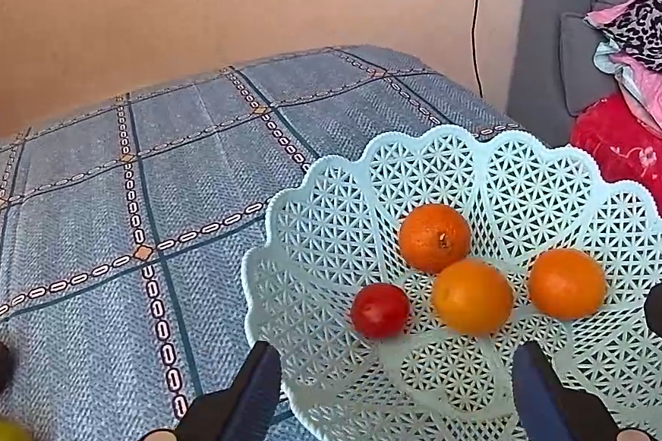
Q: From what you can see, is the red tomato seen at (x=379, y=310) narrow enough to fit between fingers opened to 60 millimetres?
[A] Yes
[B] No
A: [A]
Q: Centring the light blue lattice basket seen at (x=626, y=223) horizontally in the frame: does it need to travel right or left?
[A] left
[B] right
A: [A]
Q: Looking at the frame, which way is the red tomato seen at (x=379, y=310) from the light blue lattice basket seen at (x=626, y=223), up or down?
[A] up
[B] down
A: [B]
